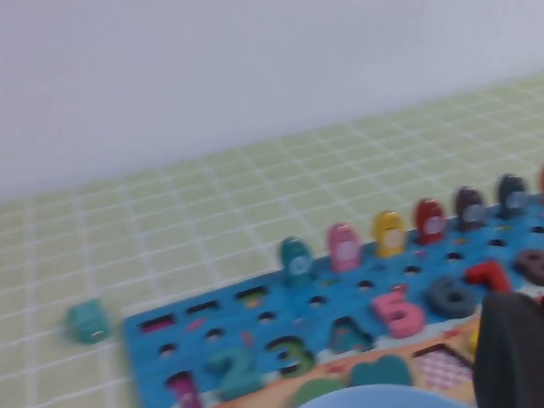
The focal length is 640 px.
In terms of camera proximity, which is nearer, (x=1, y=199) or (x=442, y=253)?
(x=442, y=253)

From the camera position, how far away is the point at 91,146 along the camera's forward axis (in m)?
0.705

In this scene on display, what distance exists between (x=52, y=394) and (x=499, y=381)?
1.232ft

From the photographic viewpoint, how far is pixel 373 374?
0.374 meters

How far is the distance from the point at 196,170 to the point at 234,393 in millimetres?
378

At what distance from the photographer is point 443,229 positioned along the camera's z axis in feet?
1.652

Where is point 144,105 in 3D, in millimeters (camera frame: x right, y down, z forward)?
(-138, -107, 704)

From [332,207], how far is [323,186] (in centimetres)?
4.8

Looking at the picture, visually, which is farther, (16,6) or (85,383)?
(16,6)

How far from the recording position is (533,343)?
0.089 metres

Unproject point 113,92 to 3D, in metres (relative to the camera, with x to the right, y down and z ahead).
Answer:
(-0.167, -0.118, 0.686)

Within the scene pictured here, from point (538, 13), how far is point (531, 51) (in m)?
0.048

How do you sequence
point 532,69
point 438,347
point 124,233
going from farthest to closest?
point 532,69, point 124,233, point 438,347

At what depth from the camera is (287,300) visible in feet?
1.509

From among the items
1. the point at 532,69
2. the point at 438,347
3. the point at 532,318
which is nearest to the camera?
the point at 532,318

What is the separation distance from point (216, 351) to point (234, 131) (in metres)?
0.374

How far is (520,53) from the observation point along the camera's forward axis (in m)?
0.825

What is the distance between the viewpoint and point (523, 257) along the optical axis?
0.460 metres

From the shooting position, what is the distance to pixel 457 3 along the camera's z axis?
772 millimetres

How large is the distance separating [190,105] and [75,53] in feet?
0.431

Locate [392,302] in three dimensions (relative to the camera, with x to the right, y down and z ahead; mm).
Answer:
(82, 67, 434)

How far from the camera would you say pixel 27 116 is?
67.1 centimetres
